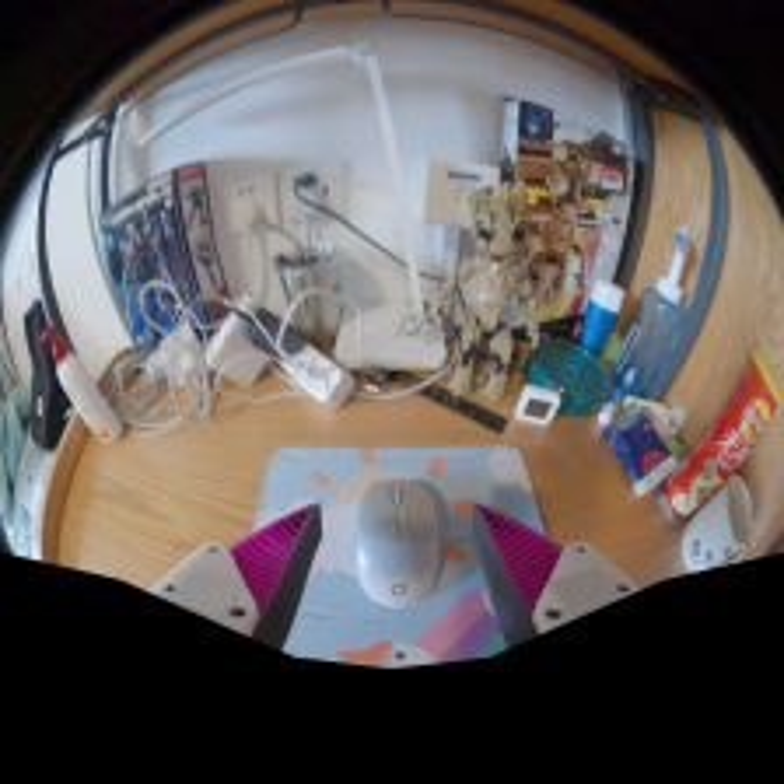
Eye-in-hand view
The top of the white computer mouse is 5.7 cm above the table.
